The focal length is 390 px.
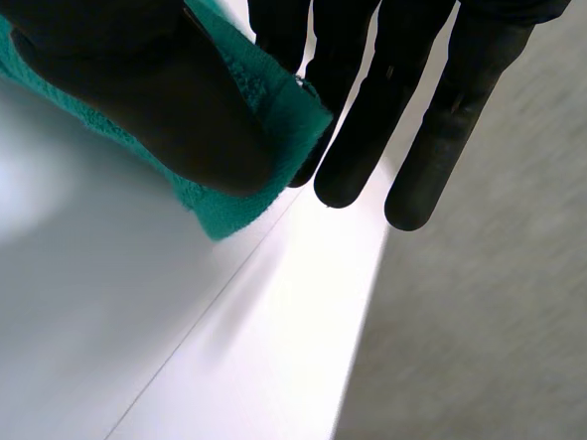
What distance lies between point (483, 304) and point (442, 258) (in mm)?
119

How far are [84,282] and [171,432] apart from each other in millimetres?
85

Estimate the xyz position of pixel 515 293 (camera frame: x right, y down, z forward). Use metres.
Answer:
(0.389, 0.129, 0.685)

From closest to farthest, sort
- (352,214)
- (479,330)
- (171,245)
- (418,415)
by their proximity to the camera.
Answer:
(171,245) < (352,214) < (479,330) < (418,415)

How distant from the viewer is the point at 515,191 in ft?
1.98

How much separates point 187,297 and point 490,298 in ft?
2.10

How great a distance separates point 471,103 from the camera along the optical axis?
12.0 centimetres

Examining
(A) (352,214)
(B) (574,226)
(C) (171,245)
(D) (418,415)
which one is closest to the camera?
(C) (171,245)

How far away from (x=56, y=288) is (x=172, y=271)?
0.212 ft

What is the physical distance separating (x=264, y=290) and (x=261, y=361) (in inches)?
1.99

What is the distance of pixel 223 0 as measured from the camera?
1.476 ft

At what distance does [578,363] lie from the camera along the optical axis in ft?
2.32

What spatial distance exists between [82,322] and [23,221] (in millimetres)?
55

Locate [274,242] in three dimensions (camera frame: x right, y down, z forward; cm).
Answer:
(-1.5, 1.8, 31.6)

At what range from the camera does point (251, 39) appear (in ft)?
1.52

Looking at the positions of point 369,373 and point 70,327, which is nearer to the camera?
point 70,327

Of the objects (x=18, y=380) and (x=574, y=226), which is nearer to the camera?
(x=18, y=380)

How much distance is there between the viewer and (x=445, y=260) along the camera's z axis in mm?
700

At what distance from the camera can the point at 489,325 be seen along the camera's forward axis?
28.87 inches

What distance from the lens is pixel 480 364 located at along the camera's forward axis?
78.1 centimetres

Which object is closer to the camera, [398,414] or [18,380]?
[18,380]

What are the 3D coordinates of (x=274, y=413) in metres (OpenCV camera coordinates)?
(-0.012, 0.120, 0.241)

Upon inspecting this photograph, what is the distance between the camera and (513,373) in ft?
2.51
